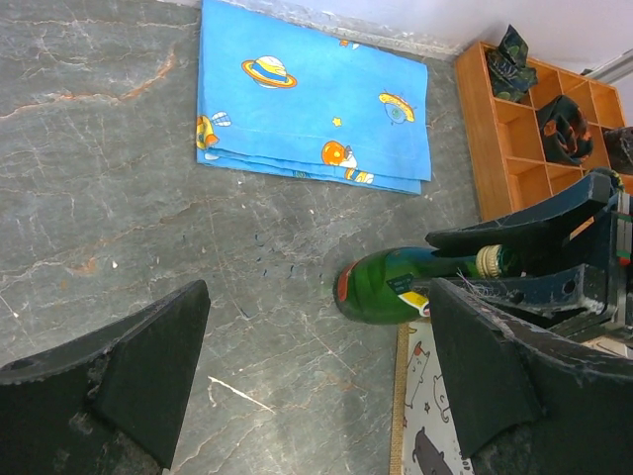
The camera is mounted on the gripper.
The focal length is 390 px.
> What's the distance to pixel (113, 441) from the camera position? Give it in centimeters. Round it.
around 8 cm
> Taking depth into account, what's the distance between pixel (352, 178) and pixel (212, 313)? Give it in centimeters. Round it.
around 21 cm
> Find the depth of pixel (286, 201). Give it in centimeters. Round it.
around 40 cm
